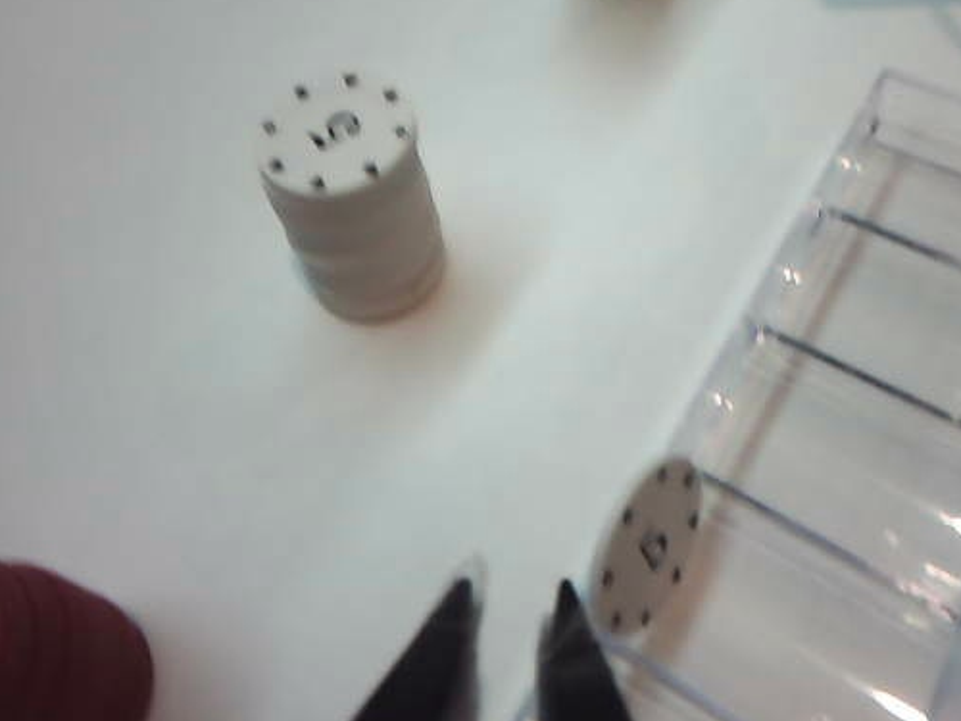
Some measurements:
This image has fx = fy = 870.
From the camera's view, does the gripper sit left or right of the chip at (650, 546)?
left
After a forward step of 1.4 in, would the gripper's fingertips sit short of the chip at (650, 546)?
yes
